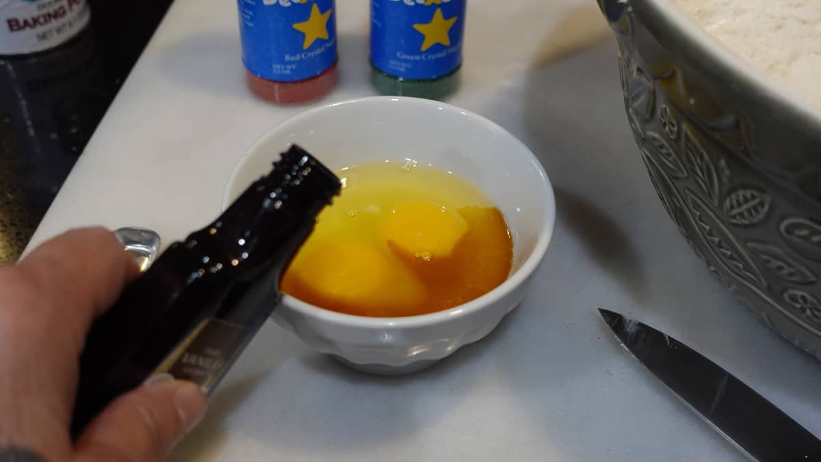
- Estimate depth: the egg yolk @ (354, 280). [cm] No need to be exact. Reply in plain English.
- Seen from the camera, the egg yolk @ (354, 280) lies at a depth of 38 centimeters.
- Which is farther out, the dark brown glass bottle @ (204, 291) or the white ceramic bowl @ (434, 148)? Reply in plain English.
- Comparing the white ceramic bowl @ (434, 148) and the dark brown glass bottle @ (204, 291), the more distant object is the white ceramic bowl.
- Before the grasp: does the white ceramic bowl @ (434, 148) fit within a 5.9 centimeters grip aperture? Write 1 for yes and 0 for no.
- 0
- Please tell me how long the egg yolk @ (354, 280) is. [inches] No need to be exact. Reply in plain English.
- Along its longest axis, the egg yolk @ (354, 280) measures 2 inches.
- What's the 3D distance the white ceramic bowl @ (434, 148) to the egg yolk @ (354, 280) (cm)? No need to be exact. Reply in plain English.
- Between the white ceramic bowl @ (434, 148) and the egg yolk @ (354, 280), the distance is 8 centimeters.
